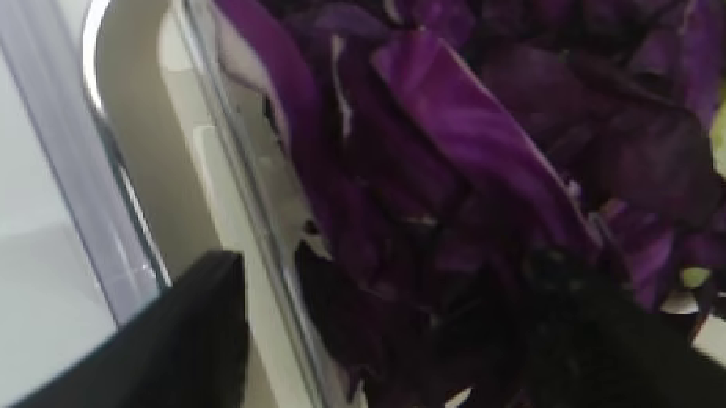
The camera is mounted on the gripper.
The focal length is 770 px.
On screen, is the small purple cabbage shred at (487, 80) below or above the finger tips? Above
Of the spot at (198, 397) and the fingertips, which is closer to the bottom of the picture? The spot at (198, 397)
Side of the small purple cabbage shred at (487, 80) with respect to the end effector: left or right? Right
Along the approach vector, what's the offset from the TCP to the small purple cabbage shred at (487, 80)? 0.055 meters
